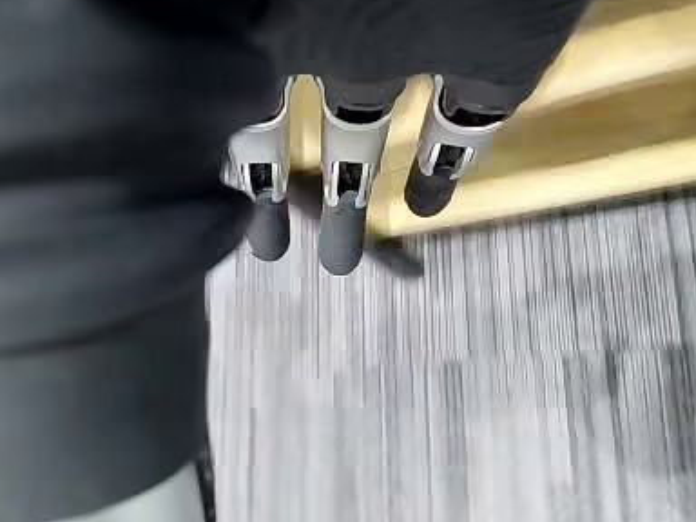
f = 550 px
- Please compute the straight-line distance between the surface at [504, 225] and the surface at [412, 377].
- Approximately 195mm
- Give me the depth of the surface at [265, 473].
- Approximately 658mm
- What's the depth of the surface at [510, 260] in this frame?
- Approximately 600mm
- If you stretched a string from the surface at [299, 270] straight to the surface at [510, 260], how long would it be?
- Approximately 257mm
